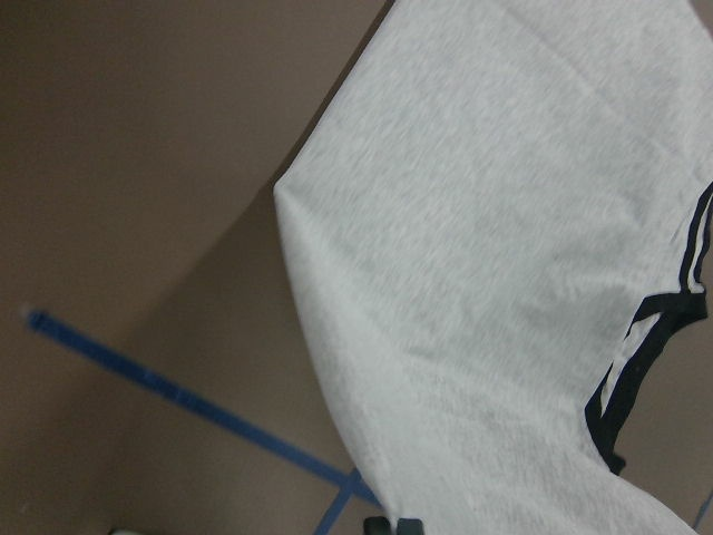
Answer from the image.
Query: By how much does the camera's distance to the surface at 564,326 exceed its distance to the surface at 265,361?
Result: It's 7.9 cm farther away.
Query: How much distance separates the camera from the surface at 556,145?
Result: 37.9 cm, roughly.
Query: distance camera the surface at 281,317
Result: 32.7 cm.
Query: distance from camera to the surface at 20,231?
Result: Maybe 26.7 cm.
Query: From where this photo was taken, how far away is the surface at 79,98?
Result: I'd say 26.7 cm.
